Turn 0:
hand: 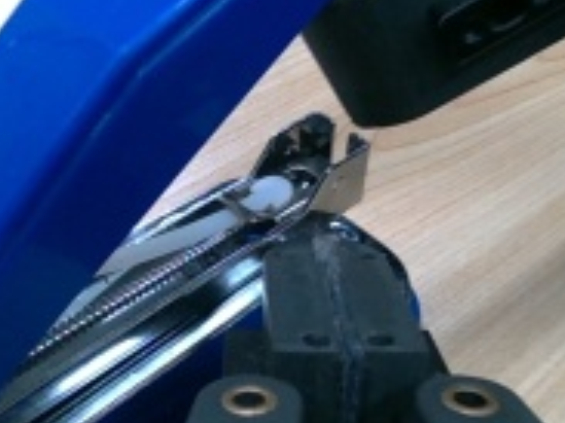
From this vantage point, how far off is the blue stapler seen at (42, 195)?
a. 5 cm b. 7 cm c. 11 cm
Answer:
b. 7 cm
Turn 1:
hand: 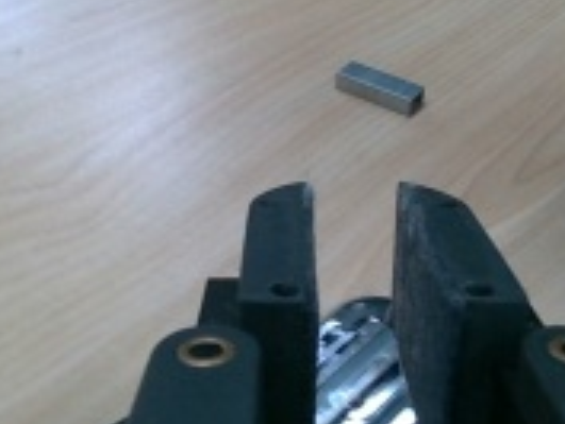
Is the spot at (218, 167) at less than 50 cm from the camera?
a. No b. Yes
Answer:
b. Yes
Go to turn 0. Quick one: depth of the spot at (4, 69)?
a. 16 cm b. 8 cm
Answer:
b. 8 cm
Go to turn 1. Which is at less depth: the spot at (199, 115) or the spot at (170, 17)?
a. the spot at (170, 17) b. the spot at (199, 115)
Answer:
b. the spot at (199, 115)
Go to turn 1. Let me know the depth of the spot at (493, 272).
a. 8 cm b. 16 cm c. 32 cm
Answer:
a. 8 cm
